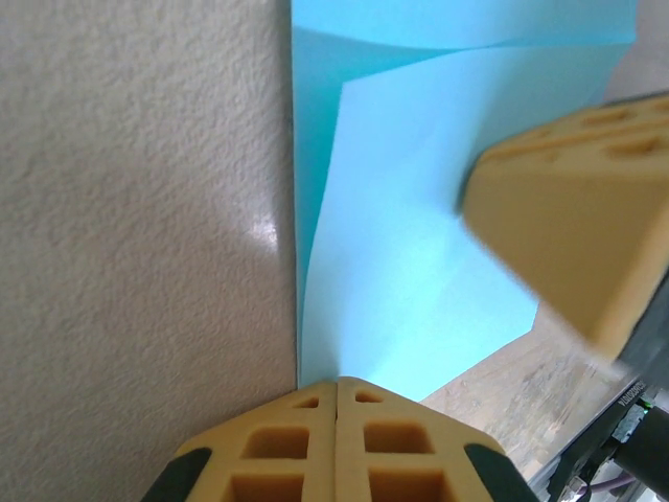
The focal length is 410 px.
Q1. What distance is point (249, 355) from the camera at?
A1. Along the camera's viewing axis, point (249, 355) is 7.4 centimetres out.

Q2. What distance is point (642, 446) from the camera at?
A2. Along the camera's viewing axis, point (642, 446) is 33.5 centimetres out.

Q3. What distance is point (287, 280) from the camera at?
A3. Along the camera's viewing axis, point (287, 280) is 7.2 centimetres out.

Q4. What distance is point (601, 315) from the camera at?
A4. Along the camera's viewing axis, point (601, 315) is 6.9 centimetres out.

Q5. What distance is point (633, 348) from the camera at?
A5. Along the camera's viewing axis, point (633, 348) is 7.0 centimetres out.

Q6. What distance is point (260, 208) from the camera at?
A6. Along the camera's viewing axis, point (260, 208) is 6.3 centimetres out.

Q7. Distance from point (642, 446) to point (249, 355)?
A7. In the real scene, point (249, 355) and point (642, 446) are separated by 40.5 centimetres, point to point.

